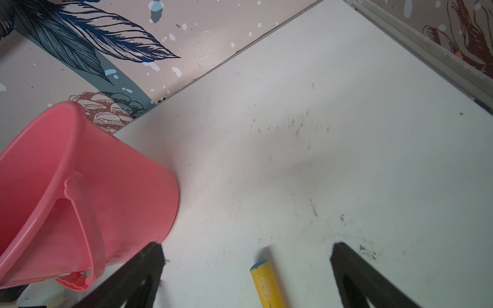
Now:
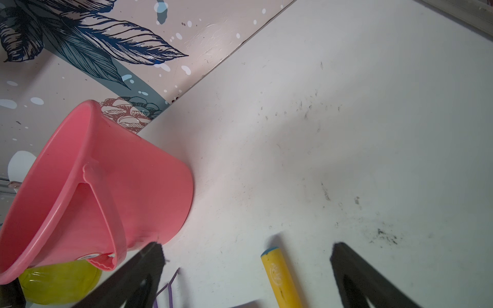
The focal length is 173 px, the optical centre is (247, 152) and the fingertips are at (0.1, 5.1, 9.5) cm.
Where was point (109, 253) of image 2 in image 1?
[84, 271]
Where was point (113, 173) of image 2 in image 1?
[96, 185]
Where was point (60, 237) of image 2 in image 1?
[31, 256]
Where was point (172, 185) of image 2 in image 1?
[159, 194]
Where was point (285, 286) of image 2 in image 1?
[274, 300]
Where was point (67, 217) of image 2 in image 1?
[40, 234]
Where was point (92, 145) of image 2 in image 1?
[76, 155]
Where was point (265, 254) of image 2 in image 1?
[255, 268]
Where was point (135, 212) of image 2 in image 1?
[116, 225]
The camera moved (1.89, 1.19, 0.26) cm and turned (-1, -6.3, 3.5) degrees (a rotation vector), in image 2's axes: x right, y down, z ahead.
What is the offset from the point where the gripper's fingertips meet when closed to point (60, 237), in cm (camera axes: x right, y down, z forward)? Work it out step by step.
In image 1: (31, 256)
Lens distortion: small
Without the rotation = (31, 256) rotated by (1, 6.3, -3.5) degrees = (81, 251)
Shift in x = 81 - 60 = 21 px
Pixels from centre = 81 - 247 = -166 px
Depth = (focal length * move right - pixels from centre * move ahead) / shift = (173 * 1.89 - (-166) * 0.26) / 21 = (326.97 - (-43.16)) / 21 = 370.13 / 21 = 17.6 cm
Right of the camera: about -19.1 cm
Down from the camera: about 8.2 cm
Offset = (right, down, depth) - fingertips = (-19.1, 8.2, 17.6) - (0.1, 5.1, 9.5) = (-19.2, 3.1, 8.1) cm
Between the fingers? no
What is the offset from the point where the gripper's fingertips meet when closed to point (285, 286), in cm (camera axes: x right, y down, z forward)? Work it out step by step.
In image 1: (274, 300)
Lens distortion: small
Without the rotation = (274, 300) rotated by (1, 6.3, -3.5) degrees = (302, 296)
Shift in x = 302 - 285 = 17 px
Pixels from centre = 302 - 247 = 55 px
Depth = (focal length * move right - pixels from centre * move ahead) / shift = (173 * 1.89 - 55 * 0.26) / 17 = (326.97 - 14.3) / 17 = 312.67 / 17 = 18.4 cm
Right of the camera: about 4.1 cm
Down from the camera: about 13.4 cm
Offset = (right, down, depth) - fingertips = (4.1, 13.4, 18.4) - (0.1, 5.1, 9.5) = (4.0, 8.3, 8.9) cm
Between the fingers? no
